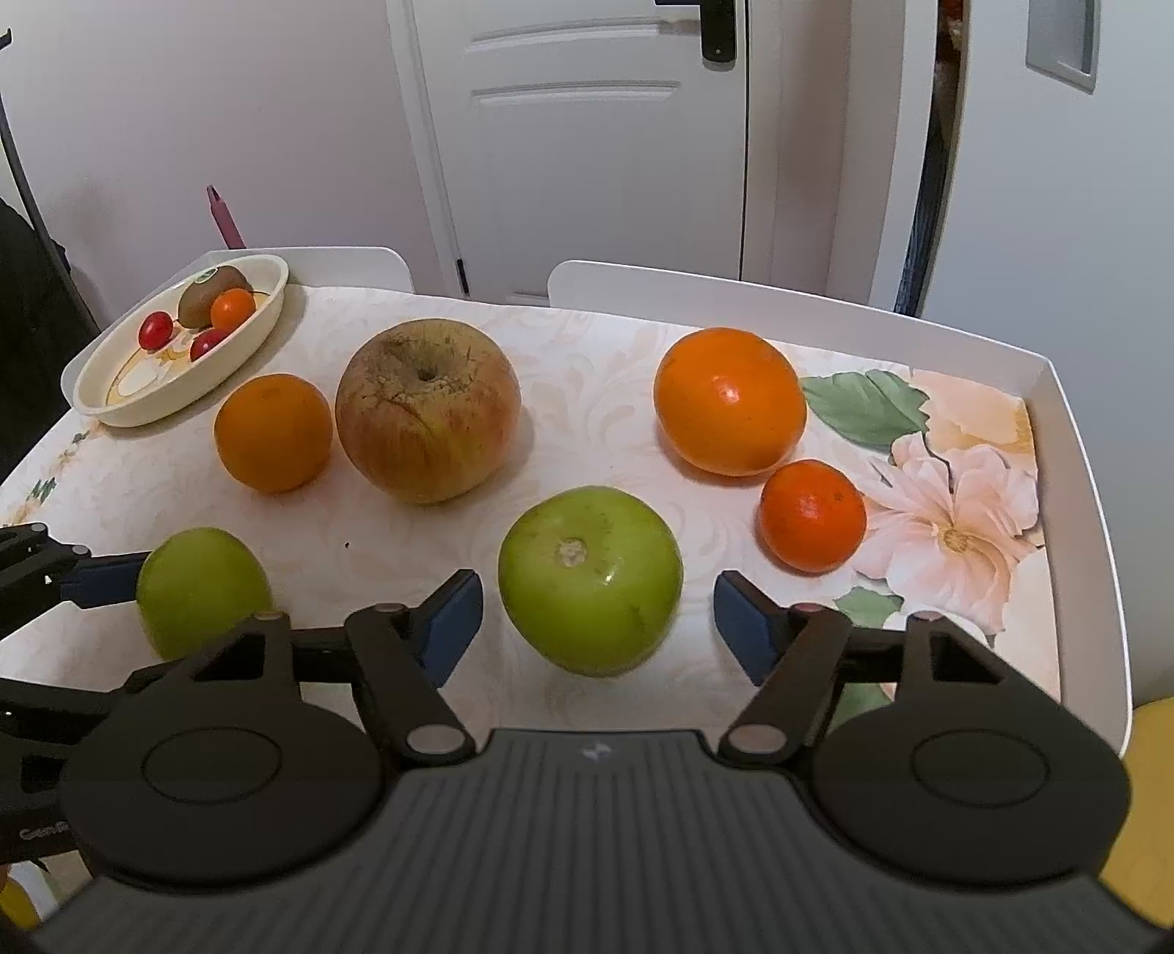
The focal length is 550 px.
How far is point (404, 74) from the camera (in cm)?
105.2
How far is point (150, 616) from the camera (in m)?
0.130
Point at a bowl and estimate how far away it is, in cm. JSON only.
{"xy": [140, 398], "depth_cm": 24.8}
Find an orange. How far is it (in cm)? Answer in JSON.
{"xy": [731, 409], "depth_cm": 19.2}
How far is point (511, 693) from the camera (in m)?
0.162
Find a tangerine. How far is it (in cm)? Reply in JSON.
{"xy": [813, 518], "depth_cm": 17.0}
